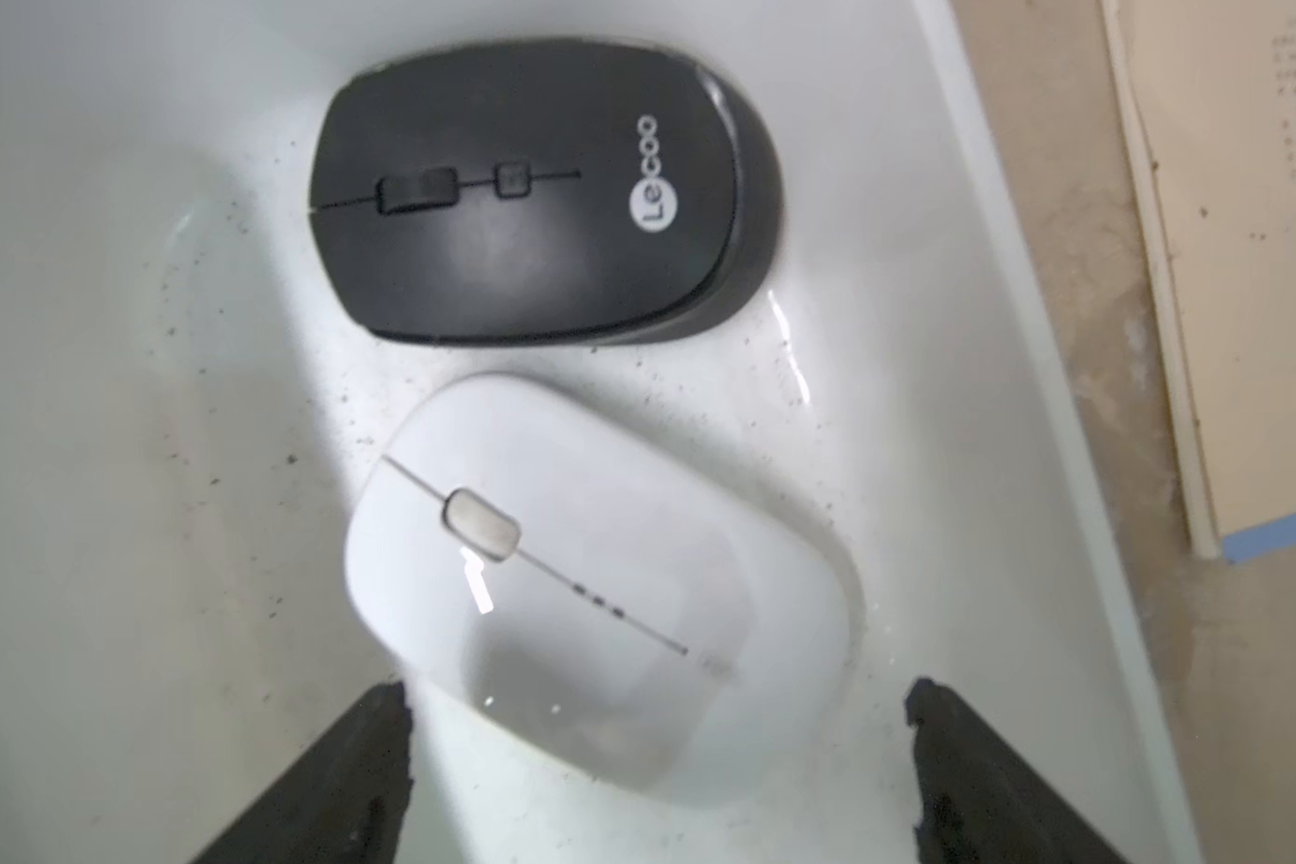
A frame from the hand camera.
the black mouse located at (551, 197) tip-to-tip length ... 0.099 metres.
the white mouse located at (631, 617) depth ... 0.127 metres.
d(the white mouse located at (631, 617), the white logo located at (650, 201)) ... 0.078 metres.
